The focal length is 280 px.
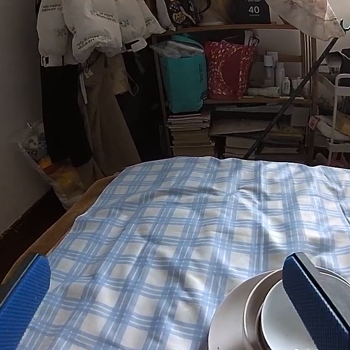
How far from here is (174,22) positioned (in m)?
1.027

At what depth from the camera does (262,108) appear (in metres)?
1.153

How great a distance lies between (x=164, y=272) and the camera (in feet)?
1.244

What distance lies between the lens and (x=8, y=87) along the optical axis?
1025 millimetres

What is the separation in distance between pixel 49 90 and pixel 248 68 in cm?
82.7

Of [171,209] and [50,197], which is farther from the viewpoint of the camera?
[50,197]

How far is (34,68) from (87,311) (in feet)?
3.992

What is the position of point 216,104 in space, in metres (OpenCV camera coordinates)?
(0.188, -0.316, 1.210)

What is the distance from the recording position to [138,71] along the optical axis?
1270 mm

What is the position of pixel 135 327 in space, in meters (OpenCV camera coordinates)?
(-0.048, 0.190, 0.303)

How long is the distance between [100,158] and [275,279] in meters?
1.071

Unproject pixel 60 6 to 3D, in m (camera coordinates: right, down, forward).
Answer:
(-0.381, -0.570, 0.749)

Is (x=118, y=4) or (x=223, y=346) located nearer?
(x=223, y=346)

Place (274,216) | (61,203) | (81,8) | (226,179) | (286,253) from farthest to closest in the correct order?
(61,203) > (81,8) > (226,179) > (274,216) > (286,253)

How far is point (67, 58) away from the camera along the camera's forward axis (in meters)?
0.925

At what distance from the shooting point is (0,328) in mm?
62

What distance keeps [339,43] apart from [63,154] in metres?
1.387

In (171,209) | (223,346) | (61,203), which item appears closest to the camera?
(223,346)

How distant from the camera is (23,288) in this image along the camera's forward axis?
82 mm

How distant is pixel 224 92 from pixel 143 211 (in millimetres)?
782

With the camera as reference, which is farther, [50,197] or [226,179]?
[50,197]

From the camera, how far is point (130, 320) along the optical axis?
31.2cm
